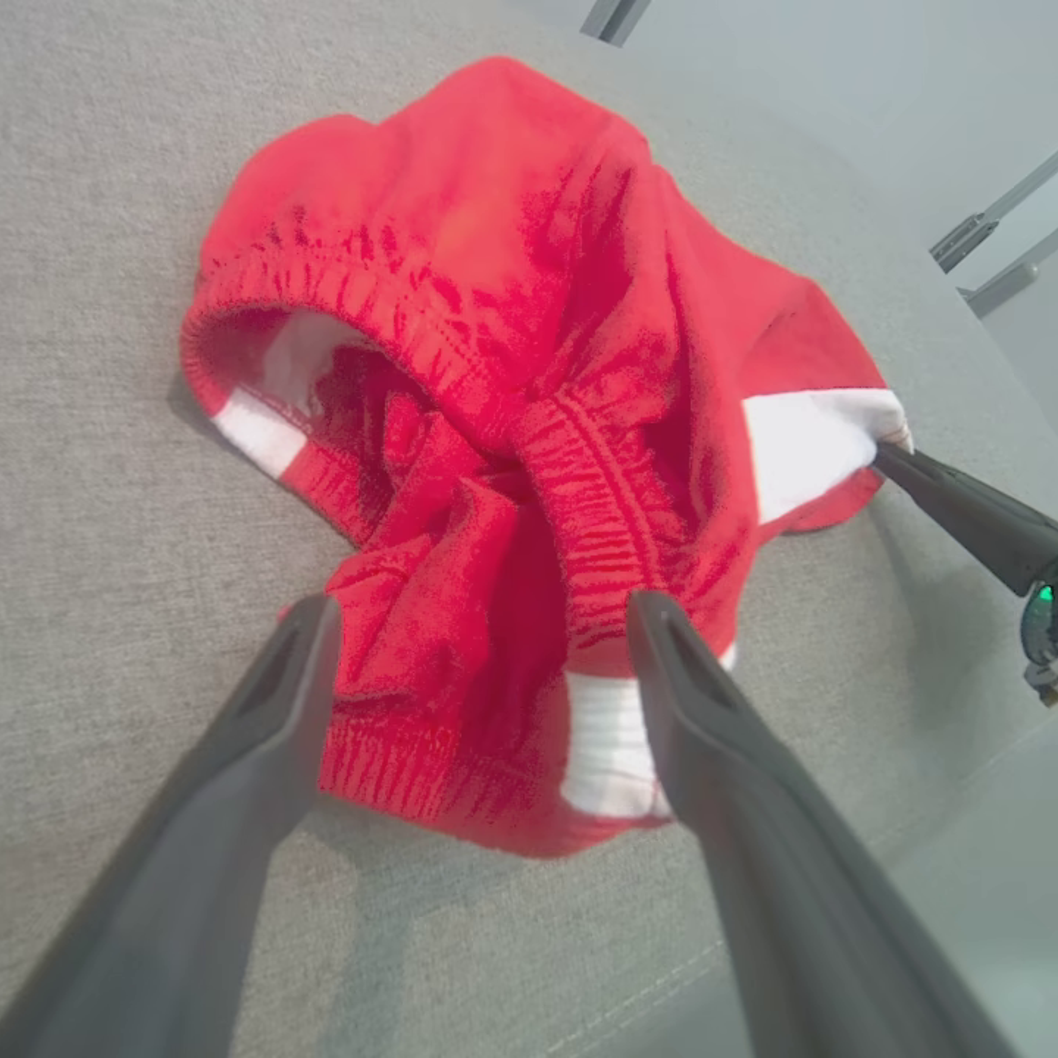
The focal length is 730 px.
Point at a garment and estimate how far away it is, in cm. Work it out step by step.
Pixel: (565, 401)
Edges: (197, 280), (735, 619)
Apparent size = √((735 − 197)² + (619 − 280)²) = 636 px
Real size ≈ 12.8 cm
Depth = focal length × real size ÷ apparent size = 730 × 12.8 ÷ 636 = 14.7 cm
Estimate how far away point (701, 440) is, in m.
0.136
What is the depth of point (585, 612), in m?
0.124
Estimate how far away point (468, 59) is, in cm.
32.2
